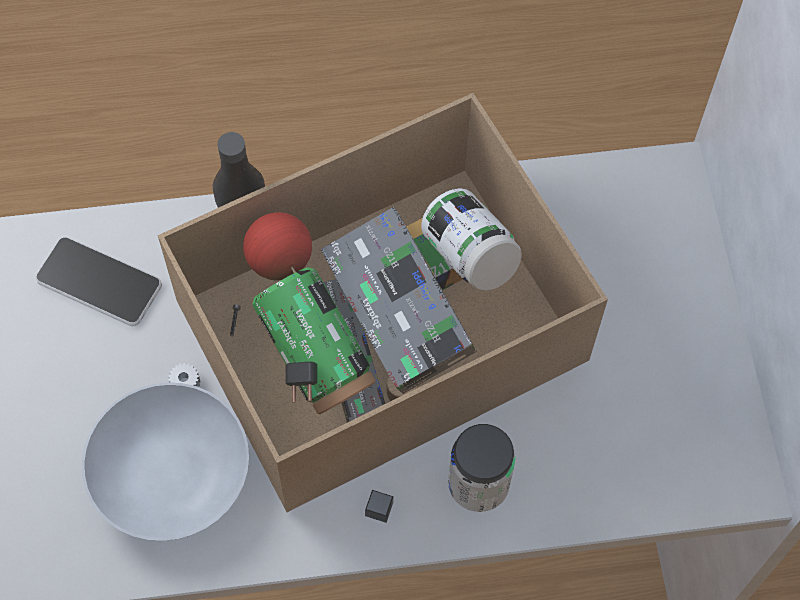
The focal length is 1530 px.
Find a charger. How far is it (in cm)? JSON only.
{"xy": [301, 376], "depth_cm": 165.1}
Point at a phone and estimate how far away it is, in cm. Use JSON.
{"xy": [98, 281], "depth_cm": 184.4}
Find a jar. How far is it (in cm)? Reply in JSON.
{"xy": [481, 467], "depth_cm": 163.9}
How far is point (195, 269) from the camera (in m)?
1.787
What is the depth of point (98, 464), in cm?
172.7
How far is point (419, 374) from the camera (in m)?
1.682
